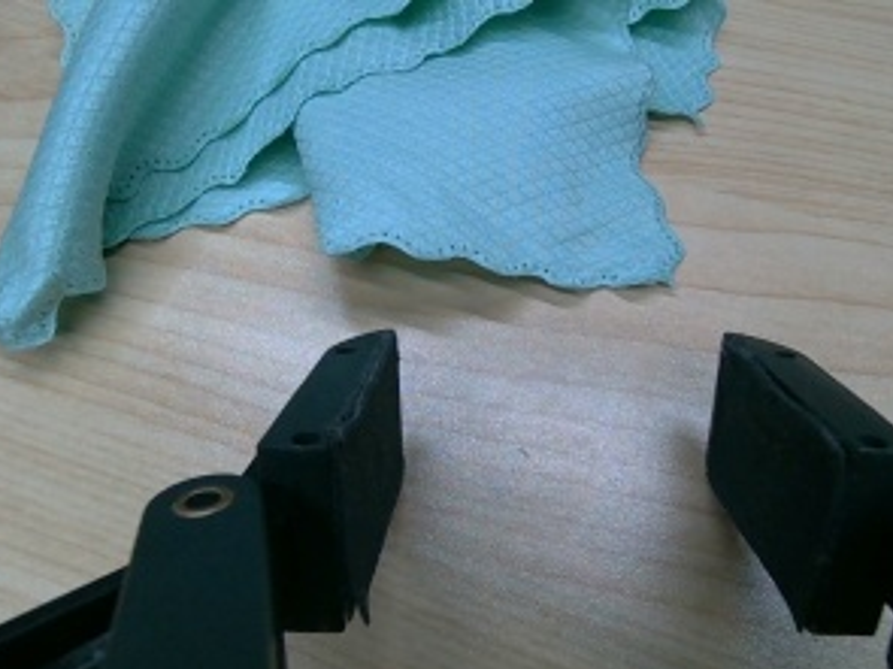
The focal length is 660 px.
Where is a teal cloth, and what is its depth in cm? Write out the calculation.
Pixel: (446, 113)
Edges: (28, 174), (640, 174)
Apparent span = 640 - 28 = 612 px
Real span ≈ 11.3 cm
Distance = focal length · real span / apparent span = 660 · 11.3 / 612 = 12.2 cm
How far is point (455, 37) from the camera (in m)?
0.138
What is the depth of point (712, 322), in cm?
12.2
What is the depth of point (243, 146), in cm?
13.7
